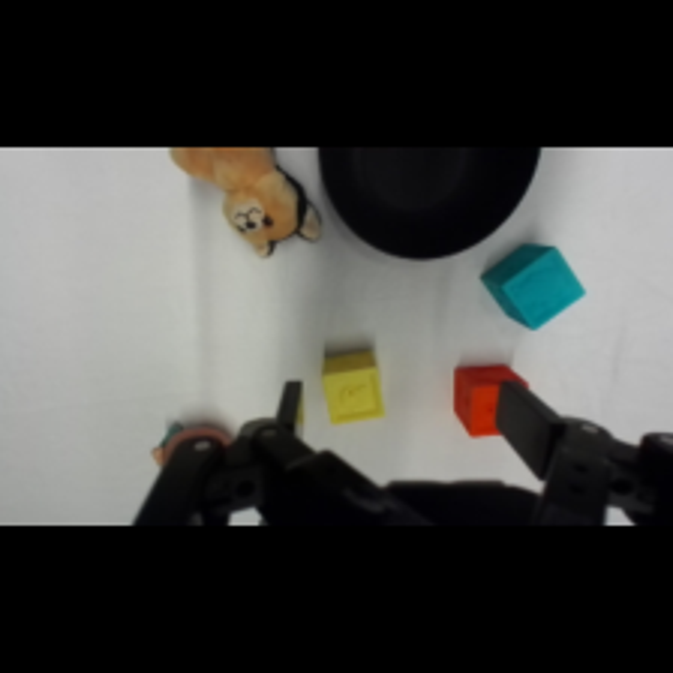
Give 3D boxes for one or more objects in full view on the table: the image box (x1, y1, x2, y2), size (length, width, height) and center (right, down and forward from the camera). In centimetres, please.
teal cube: [484, 246, 586, 330], [6.4, 6.4, 5.4], [18.5, -5.1, 35.6] cm
yellow cube: [324, 352, 385, 424], [6.3, 5.7, 5.1], [1.7, 5.0, 38.9] cm

